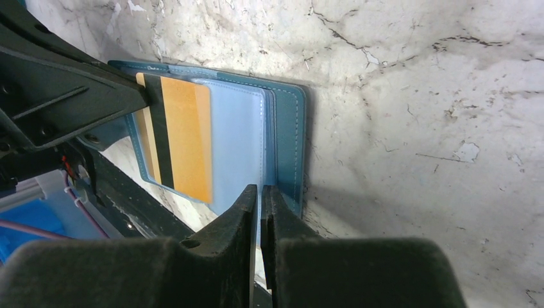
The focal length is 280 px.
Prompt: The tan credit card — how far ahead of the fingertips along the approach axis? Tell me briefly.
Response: That'd be 0.052 meters.

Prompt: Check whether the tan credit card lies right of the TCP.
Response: No

